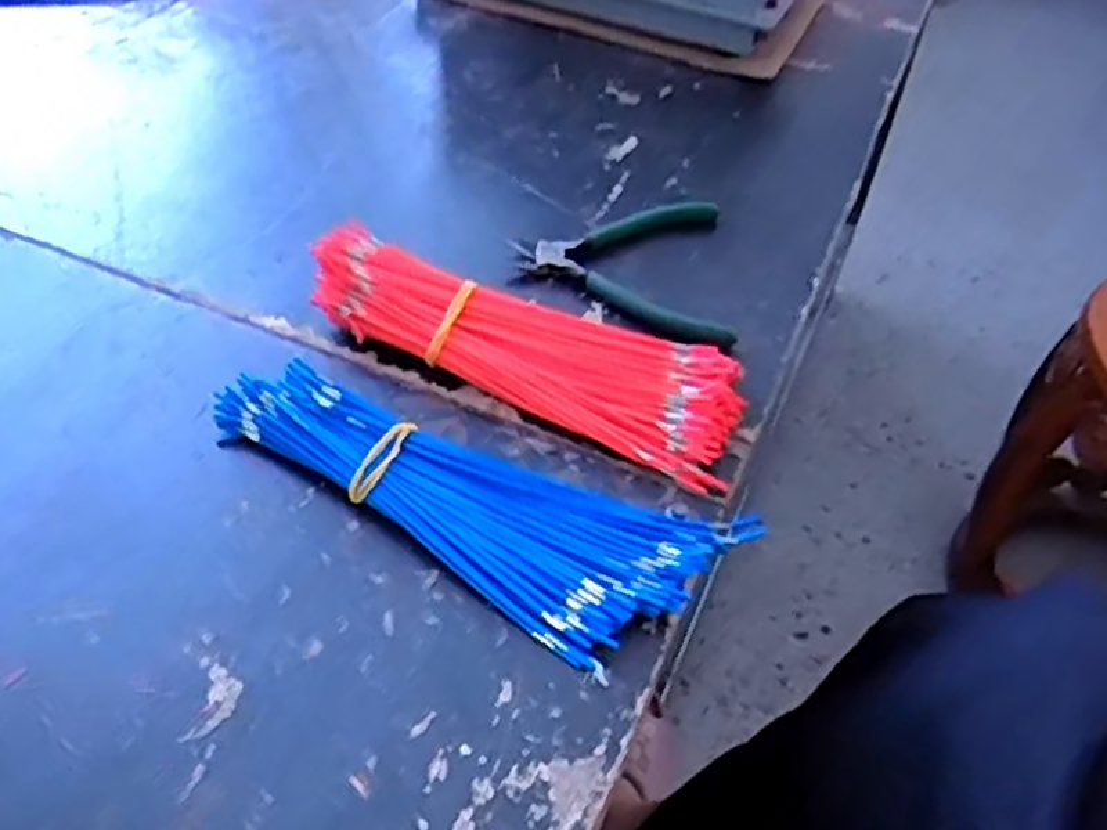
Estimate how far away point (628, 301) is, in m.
0.629
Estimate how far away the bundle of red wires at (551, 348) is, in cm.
54.1
